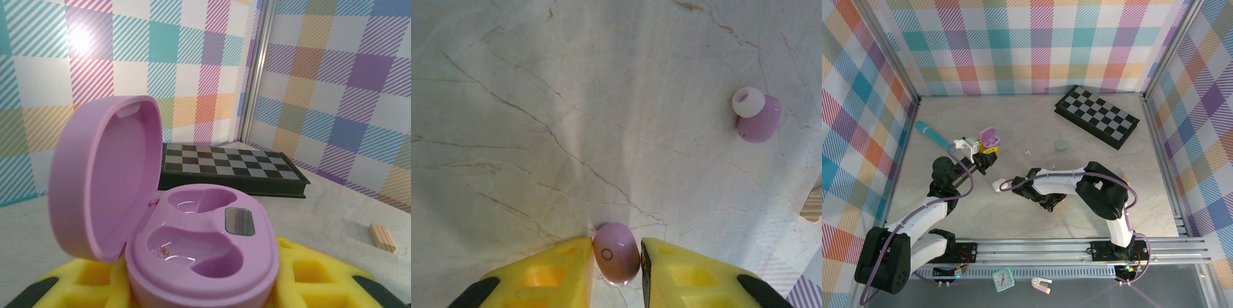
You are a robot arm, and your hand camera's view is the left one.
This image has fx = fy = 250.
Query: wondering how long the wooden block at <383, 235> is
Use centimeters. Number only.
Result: 5.9
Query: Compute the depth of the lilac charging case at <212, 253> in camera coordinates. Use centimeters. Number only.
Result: 6.7
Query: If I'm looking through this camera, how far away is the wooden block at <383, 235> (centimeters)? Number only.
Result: 47.7
